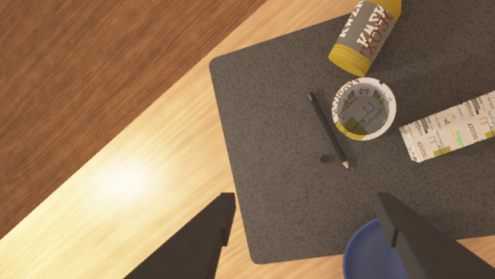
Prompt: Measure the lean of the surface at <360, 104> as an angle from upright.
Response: 90 degrees

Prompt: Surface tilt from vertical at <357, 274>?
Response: 50 degrees

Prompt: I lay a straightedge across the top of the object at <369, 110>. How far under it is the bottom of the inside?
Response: 89 mm

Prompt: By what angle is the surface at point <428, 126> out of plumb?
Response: 90 degrees

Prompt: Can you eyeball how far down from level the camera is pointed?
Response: 69 degrees

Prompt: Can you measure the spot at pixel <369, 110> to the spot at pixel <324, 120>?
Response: 57 mm

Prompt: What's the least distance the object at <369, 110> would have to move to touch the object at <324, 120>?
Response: 12 mm

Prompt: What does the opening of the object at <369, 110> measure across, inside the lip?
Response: 51 mm

